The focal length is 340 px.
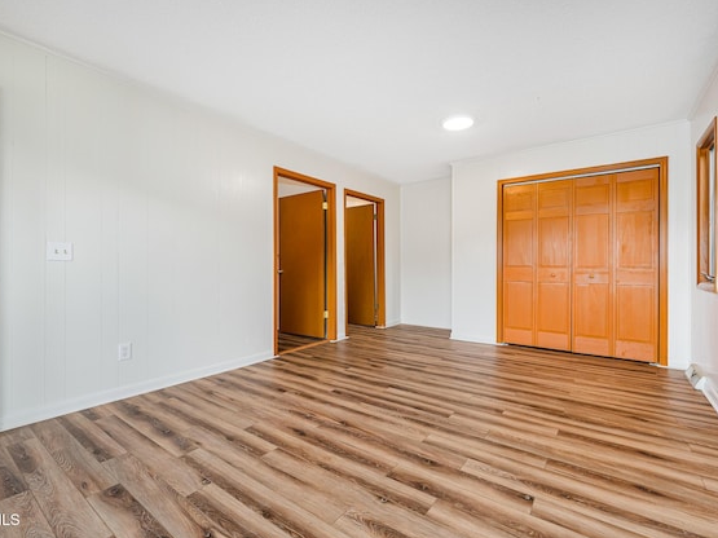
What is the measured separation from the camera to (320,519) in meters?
1.37

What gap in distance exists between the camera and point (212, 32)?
207cm

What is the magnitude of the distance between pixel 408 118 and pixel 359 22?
1.38 meters

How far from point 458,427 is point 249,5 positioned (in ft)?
8.92

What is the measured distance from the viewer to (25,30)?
210 centimetres

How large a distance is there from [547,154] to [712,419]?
2.95 m

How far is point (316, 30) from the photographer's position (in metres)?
2.03

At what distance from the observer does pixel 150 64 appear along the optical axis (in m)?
2.41

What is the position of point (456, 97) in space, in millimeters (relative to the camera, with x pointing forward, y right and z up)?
(2824, 817, 1435)

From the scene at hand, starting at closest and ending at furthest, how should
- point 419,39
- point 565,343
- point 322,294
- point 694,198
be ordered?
point 419,39
point 694,198
point 565,343
point 322,294

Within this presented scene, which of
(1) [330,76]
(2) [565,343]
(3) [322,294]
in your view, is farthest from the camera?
(3) [322,294]

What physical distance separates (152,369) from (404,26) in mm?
3086

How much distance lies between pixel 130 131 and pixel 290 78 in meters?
1.33

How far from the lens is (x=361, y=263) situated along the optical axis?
583cm

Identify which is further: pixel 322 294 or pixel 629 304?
pixel 322 294

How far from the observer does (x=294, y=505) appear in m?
1.45

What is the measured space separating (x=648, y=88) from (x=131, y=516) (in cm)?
422

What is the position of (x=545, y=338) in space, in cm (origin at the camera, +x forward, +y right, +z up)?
(401, 224, -83)

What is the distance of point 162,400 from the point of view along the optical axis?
2.61 metres

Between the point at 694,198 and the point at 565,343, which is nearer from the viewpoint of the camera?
the point at 694,198

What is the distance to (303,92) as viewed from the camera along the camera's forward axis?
2763mm

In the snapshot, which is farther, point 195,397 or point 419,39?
point 195,397

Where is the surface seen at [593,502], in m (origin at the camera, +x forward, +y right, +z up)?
(1.42, 1.00, -0.99)
